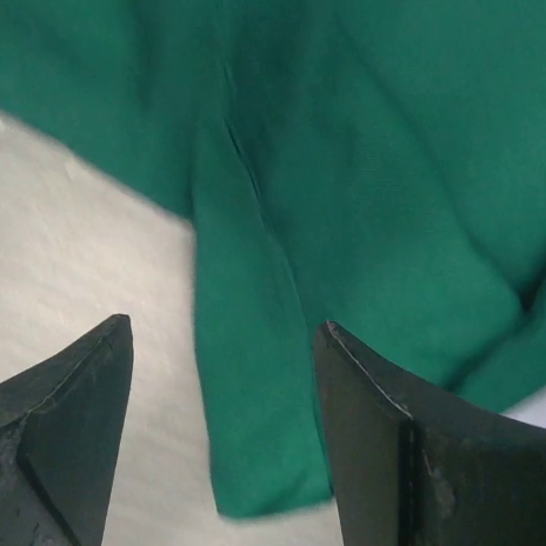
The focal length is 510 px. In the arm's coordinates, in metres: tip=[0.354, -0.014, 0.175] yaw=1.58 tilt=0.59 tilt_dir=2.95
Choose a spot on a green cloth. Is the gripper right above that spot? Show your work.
Green cloth: pixel (437, 151)
Going straight down, the gripper lands at: (189, 222)
Offset right in the picture: about 0.147 m
Offset up in the picture: about 0.040 m
Picture right, in the arm's axes = (cos(yaw), sin(yaw)) = (cos(1.58), sin(1.58)) = (-0.009, 1.000)
Picture up, in the arm's axes = (-sin(yaw), cos(yaw)) = (-1.000, -0.009)
Move = offset right * picture right + offset up * picture up = 0.147 * (-0.009, 1.000) + 0.040 * (-1.000, -0.009) = (-0.041, 0.147) m
Target = tip + move = (0.354, -0.014) + (-0.041, 0.147) = (0.313, 0.133) m
Length of the move = sqrt((-0.041)^2 + 0.147^2) = 0.153 m
Lined up (within 0.02 m)? 0.153 >= 0.02, so no
